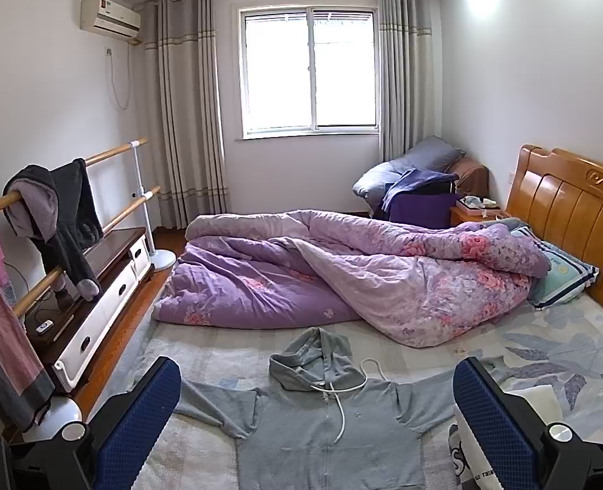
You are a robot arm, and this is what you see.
Question: In terms of distance to the camera, which is greater: the clothes rail at (39, 289) or pixel (171, 145)? Return JSON.
Answer: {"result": "pixel (171, 145)"}

Question: Depth of the crumpled purple quilt at (351, 273) from the viewer, in m? Return JSON.
Answer: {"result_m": 1.28}

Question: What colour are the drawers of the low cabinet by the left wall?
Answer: The drawer fronts are white.

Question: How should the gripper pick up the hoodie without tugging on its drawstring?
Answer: Pinch the fabric at a shoulder or sleeve, keeping the jaws clear of the loose cord, and lift slowly.

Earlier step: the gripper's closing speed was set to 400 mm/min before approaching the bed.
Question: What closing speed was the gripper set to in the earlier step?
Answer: 400 mm/min

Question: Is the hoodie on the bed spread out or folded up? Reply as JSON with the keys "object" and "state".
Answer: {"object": "hoodie", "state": "spread out"}

